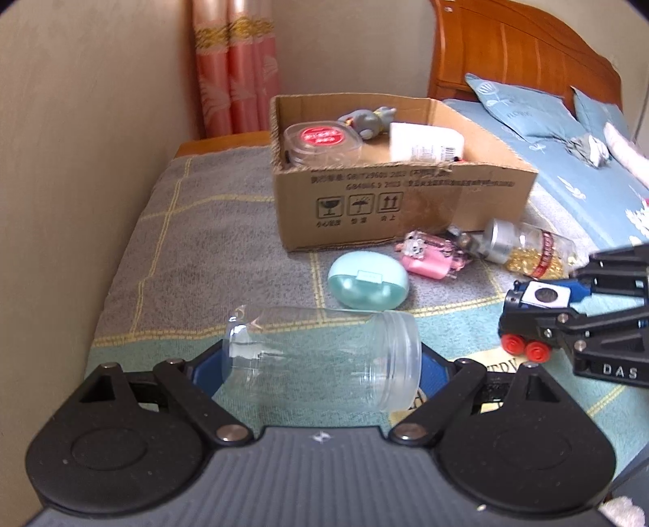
Query: whats closer to the camera point (517, 342) or point (390, 68)
Result: point (517, 342)
Query: Quick one: point (352, 518) nearer the lens than point (400, 108)?
Result: yes
Query: i need the depth for point (248, 342)
Report lengths in centimetres.
Result: 12.3
Query: How much distance lies between point (186, 99) and point (400, 108), point to point (centimetres)?
Result: 43.4
